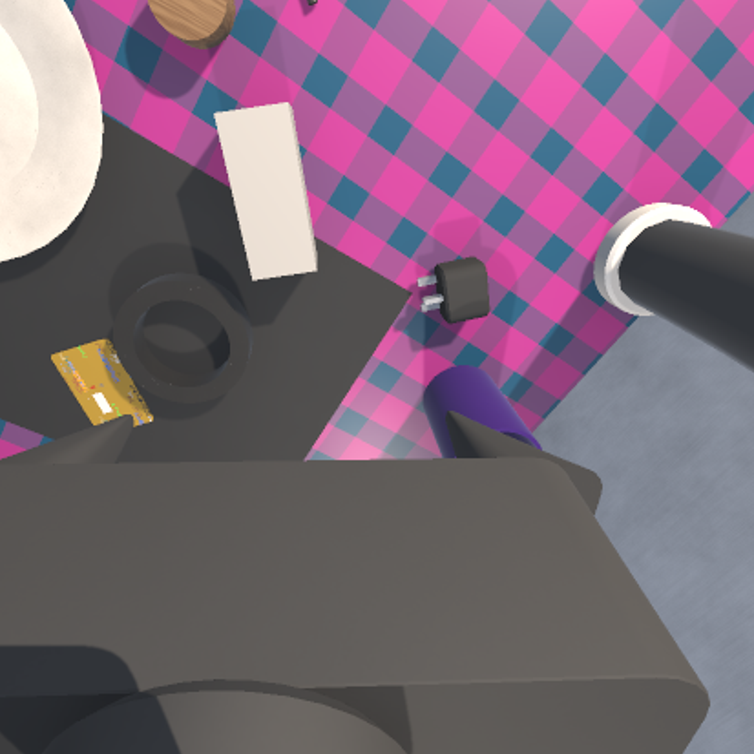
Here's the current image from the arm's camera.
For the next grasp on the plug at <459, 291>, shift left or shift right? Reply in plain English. Should be right.
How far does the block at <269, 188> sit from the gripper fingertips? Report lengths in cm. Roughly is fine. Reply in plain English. It measures 21 cm.
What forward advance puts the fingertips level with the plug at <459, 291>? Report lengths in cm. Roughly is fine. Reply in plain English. 22 cm.
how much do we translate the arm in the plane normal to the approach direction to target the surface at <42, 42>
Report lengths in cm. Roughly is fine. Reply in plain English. Jog 17 cm left and 13 cm up.
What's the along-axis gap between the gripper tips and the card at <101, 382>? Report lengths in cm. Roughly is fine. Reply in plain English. Around 24 cm to go.
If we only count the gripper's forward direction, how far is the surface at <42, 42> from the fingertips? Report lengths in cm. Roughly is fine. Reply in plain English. The surface at <42, 42>: 24 cm.
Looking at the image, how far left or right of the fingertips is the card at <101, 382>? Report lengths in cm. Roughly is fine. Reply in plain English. That's 19 cm left.
